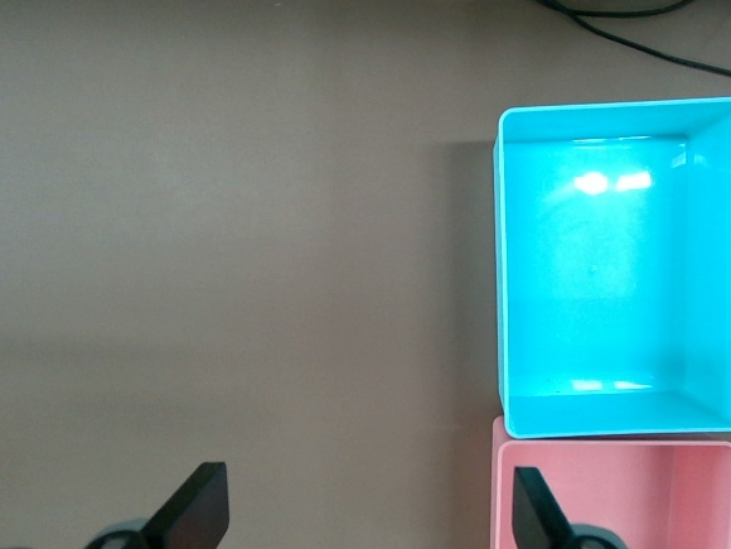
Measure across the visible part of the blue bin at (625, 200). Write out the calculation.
True span ≈ 32.1 cm
Edge pixels: (626, 103), (633, 431)
Span in pixels = √((633 - 626)² + (431 - 103)²) = 328 px
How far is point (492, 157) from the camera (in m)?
0.555
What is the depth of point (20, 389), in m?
0.600
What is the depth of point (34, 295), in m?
0.588
